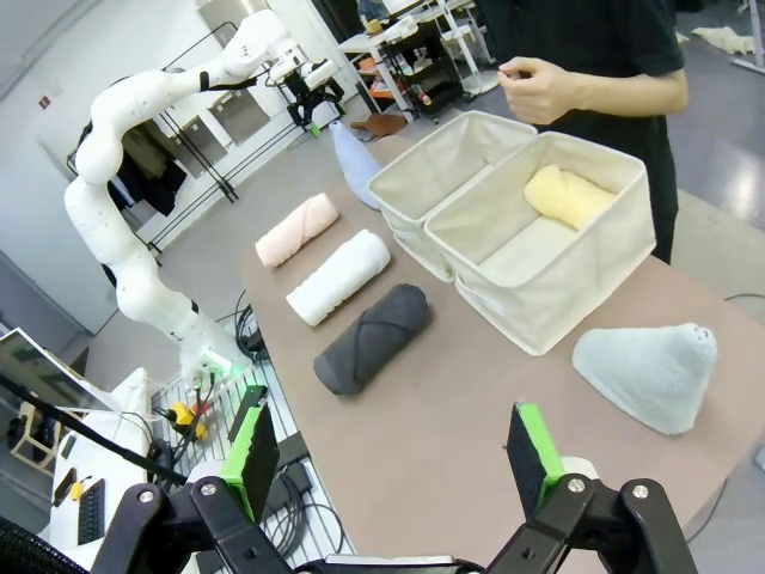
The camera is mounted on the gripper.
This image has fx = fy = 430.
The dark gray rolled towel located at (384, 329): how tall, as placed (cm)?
7.6
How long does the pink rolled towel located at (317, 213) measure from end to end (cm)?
21.6
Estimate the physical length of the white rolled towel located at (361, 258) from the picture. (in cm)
20.7
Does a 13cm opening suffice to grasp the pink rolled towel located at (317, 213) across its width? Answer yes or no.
yes
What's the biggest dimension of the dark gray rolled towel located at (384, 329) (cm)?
20.7
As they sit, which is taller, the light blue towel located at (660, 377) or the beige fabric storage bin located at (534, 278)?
light blue towel
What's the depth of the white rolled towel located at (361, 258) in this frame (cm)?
80.0
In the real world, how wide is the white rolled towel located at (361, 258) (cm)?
7.8
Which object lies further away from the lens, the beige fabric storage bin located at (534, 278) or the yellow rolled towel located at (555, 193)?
yellow rolled towel
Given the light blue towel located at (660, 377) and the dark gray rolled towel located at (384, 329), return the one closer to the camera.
light blue towel
